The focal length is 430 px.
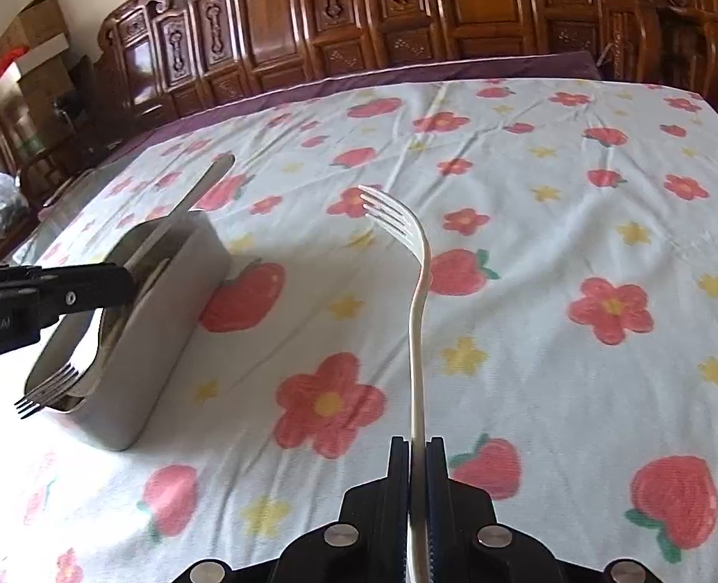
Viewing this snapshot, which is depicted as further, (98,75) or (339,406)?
(98,75)

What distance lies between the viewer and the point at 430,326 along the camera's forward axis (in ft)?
0.851

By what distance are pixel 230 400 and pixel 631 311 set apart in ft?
0.850

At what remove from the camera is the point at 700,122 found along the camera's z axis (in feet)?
1.248

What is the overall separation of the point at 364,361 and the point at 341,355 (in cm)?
1.8

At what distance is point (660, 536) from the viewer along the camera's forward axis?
13.1cm

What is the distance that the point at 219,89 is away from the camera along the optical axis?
1.455m

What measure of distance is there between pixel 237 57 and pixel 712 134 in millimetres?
1481

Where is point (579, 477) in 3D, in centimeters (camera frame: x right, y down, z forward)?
(10.1, 8.5, 16.6)

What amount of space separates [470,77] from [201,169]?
690 mm

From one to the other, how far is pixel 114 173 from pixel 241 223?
2.160 feet

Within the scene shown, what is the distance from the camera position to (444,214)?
34.0 centimetres

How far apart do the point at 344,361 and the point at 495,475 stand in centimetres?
11.5

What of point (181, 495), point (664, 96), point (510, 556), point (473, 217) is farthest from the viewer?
point (664, 96)

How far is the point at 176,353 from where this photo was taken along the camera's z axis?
12.06 inches

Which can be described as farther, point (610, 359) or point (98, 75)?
point (98, 75)

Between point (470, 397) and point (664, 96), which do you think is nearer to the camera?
point (470, 397)

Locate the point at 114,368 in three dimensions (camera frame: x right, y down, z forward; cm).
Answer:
(-16.4, 4.4, 24.7)

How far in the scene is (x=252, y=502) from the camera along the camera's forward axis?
8.10 inches

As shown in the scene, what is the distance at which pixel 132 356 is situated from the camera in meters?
0.264

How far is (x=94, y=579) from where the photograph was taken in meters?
0.189

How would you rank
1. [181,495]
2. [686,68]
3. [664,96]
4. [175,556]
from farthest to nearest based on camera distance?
[686,68] → [664,96] → [181,495] → [175,556]

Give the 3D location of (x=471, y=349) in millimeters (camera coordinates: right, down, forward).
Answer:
(64, 33, 238)
